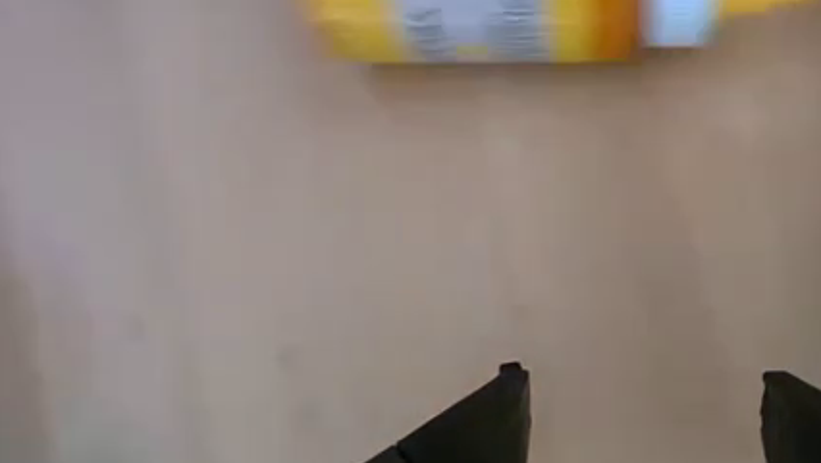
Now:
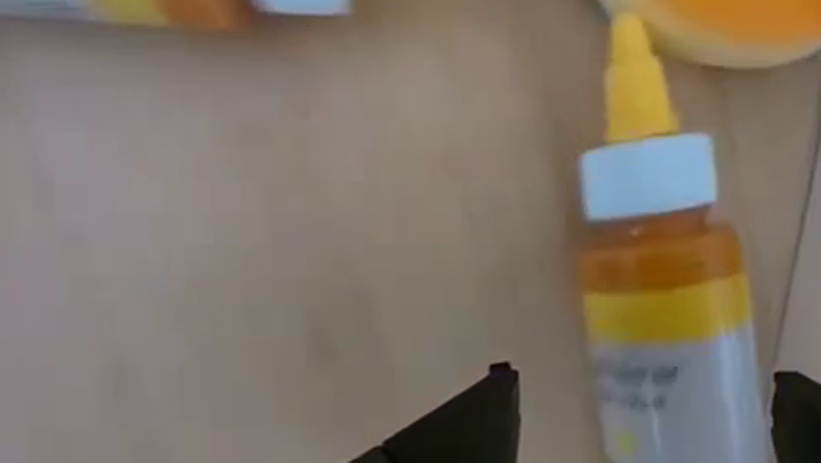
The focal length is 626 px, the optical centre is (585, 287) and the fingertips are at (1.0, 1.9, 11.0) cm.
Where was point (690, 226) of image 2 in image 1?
out of view
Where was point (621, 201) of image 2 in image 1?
out of view
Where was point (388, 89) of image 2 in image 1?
[723, 105]
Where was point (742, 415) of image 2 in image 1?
out of view
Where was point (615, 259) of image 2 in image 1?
out of view
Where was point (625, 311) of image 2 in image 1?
out of view
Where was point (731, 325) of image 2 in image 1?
out of view
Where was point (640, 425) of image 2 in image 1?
out of view
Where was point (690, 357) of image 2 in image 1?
out of view
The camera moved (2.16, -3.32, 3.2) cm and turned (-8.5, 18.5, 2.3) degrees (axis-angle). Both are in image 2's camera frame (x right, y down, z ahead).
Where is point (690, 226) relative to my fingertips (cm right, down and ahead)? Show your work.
In image 1: out of view, so can't triangulate
Depth ~ 12.0 cm
Right of the camera = (x - centre x) * depth / focal length = (690 - 585) * 12.0 / 626 = 2.0 cm
Down from the camera = (y - centre y) * depth / focal length = (226 - 287) * 12.0 / 626 = -1.2 cm
Offset = (right, down, depth) - fingertips = (2.0, -1.2, 12.0) - (1.0, 1.9, 11.0) = (1.0, -3.1, 1.0) cm
Between the fingers? no
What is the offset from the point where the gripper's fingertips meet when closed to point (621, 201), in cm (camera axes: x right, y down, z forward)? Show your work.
In image 1: out of view, so can't triangulate
Depth ~ 12.0 cm
Right of the camera = (x - centre x) * depth / focal length = (621 - 585) * 12.0 / 626 = 0.7 cm
Down from the camera = (y - centre y) * depth / focal length = (201 - 287) * 12.0 / 626 = -1.6 cm
Offset = (right, down, depth) - fingertips = (0.7, -1.6, 12.0) - (1.0, 1.9, 11.0) = (-0.3, -3.5, 1.0) cm
Between the fingers? no
